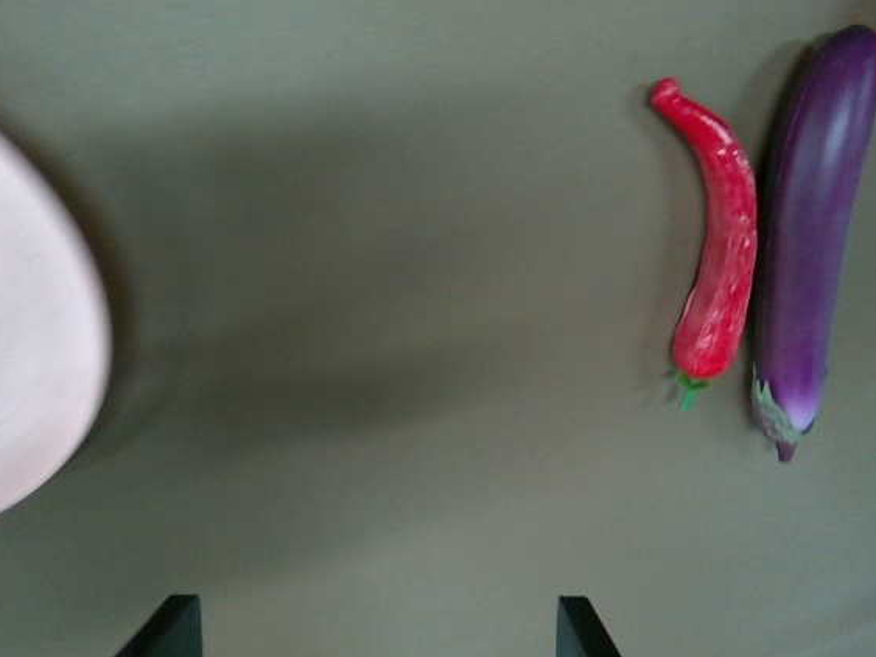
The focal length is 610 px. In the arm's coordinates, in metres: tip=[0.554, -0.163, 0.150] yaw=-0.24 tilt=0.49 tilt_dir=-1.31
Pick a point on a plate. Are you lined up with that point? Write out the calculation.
Plate: pixel (11, 299)
Where the gripper would land: (316, 359)
Error right in the picture ≈ -0.118 m
Error up in the picture ≈ 0.049 m
Picture right, in the arm's axes = (cos(yaw), sin(yaw)) = (cos(-0.24), sin(-0.24)) = (0.971, -0.238)
Picture up, in the arm's axes = (-sin(yaw), cos(yaw)) = (0.238, 0.971)
Move = error right · picture right + error up · picture up = -0.118 · (0.971, -0.238) + 0.049 · (0.238, 0.971) = (-0.103, 0.076) m
New position = tip + move = (0.554, -0.163) + (-0.103, 0.076) = (0.451, -0.087) m
Distance to move = √((-0.103)² + 0.076²) = 0.128 m
Lined up (within 0.02 m)? 0.128 ≥ 0.02, so no
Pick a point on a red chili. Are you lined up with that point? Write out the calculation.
Red chili: pixel (710, 330)
Where the gripper would land: (316, 359)
Error right in the picture ≈ 0.209 m
Error up in the picture ≈ -0.003 m
Picture right, in the arm's axes = (cos(yaw), sin(yaw)) = (cos(-0.24), sin(-0.24)) = (0.971, -0.238)
Picture up, in the arm's axes = (-sin(yaw), cos(yaw)) = (0.238, 0.971)
Move = error right · picture right + error up · picture up = 0.209 · (0.971, -0.238) + (-0.003) · (0.238, 0.971) = (0.202, -0.053) m
New position = tip + move = (0.554, -0.163) + (0.202, -0.053) = (0.756, -0.216) m
Distance to move = √(0.202² + (-0.053)²) = 0.209 m
Lined up (within 0.02 m)? 0.209 ≥ 0.02, so no
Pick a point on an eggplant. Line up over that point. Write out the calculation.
Eggplant: pixel (826, 120)
Where the gripper would land: (316, 359)
Error right in the picture ≈ 0.244 m
Error up in the picture ≈ 0.100 m
Picture right, in the arm's axes = (cos(yaw), sin(yaw)) = (cos(-0.24), sin(-0.24)) = (0.971, -0.238)
Picture up, in the arm's axes = (-sin(yaw), cos(yaw)) = (0.238, 0.971)
Move = error right · picture right + error up · picture up = 0.244 · (0.971, -0.238) + 0.100 · (0.238, 0.971) = (0.261, 0.039) m
New position = tip + move = (0.554, -0.163) + (0.261, 0.039) = (0.815, -0.124) m
Distance to move = √(0.261² + 0.039²) = 0.264 m
Lined up already (within 0.02 m)? 0.264 ≥ 0.02, so no
